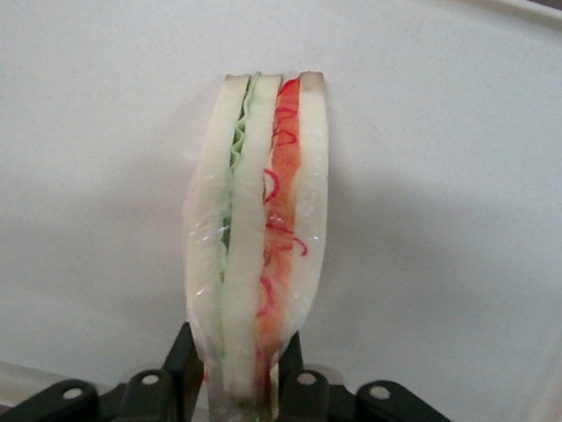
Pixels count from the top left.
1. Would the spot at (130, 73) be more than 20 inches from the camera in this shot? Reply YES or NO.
NO
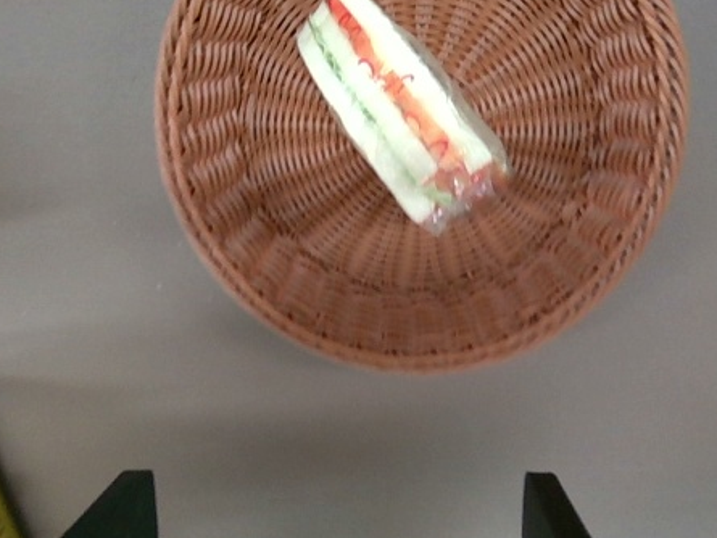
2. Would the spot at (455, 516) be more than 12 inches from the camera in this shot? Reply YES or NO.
YES
